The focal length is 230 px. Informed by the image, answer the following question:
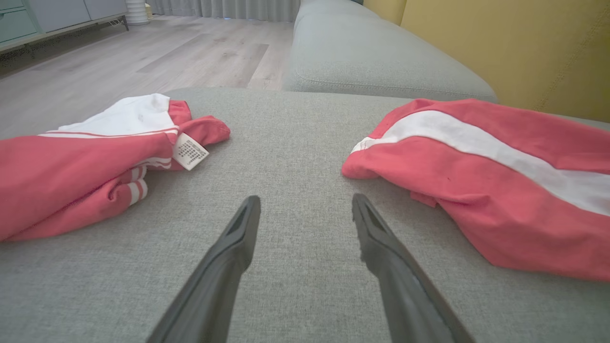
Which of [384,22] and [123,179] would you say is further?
[384,22]

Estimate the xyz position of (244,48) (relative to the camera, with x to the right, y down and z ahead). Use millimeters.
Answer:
(-505, -1113, 1928)

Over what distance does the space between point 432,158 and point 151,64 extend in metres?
1.912

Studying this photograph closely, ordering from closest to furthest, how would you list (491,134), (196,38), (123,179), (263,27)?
(123,179) < (491,134) < (196,38) < (263,27)

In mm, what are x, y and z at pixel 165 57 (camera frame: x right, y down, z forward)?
(-1005, -901, 1648)

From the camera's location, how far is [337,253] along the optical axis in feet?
0.538

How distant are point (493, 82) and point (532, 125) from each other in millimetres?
592

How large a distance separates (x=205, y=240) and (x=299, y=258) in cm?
6.9

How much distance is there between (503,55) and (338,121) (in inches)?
25.73

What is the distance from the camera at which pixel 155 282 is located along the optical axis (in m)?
0.146

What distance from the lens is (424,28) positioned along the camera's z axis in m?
1.054

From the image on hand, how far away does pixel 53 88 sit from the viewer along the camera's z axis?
3.879 feet

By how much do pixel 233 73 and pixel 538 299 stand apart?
1661 millimetres

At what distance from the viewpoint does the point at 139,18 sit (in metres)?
2.414

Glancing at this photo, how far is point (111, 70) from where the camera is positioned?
1.405 m

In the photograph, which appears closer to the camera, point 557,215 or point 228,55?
point 557,215

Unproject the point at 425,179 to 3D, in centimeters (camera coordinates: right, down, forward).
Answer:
(8.9, -0.1, 17.1)

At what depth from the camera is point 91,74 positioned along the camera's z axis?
52.95 inches

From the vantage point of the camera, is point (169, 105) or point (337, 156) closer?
point (337, 156)

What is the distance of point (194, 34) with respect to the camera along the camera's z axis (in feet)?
7.375

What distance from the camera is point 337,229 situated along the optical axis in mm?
178

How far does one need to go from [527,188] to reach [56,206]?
33.4 cm

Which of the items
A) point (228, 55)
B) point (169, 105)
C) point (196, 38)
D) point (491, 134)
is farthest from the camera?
point (196, 38)
